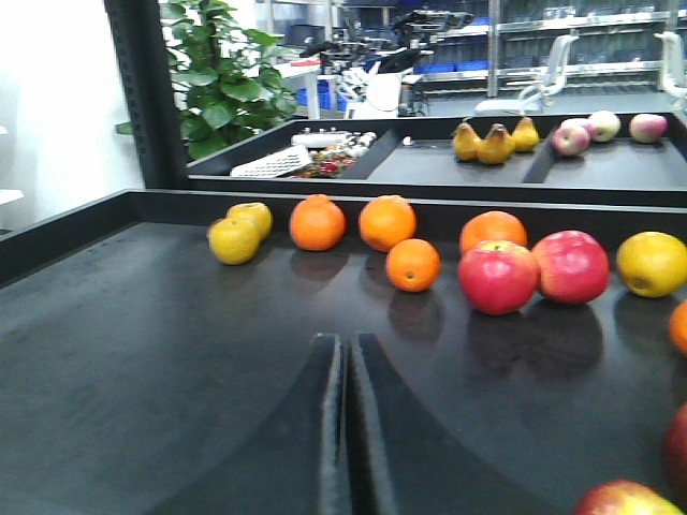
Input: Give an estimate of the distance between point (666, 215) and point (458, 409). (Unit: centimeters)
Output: 52.4 cm
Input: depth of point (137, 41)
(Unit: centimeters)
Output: 106.8 cm
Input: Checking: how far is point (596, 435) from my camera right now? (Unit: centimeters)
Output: 48.1 cm
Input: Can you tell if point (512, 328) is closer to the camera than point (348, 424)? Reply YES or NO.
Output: NO
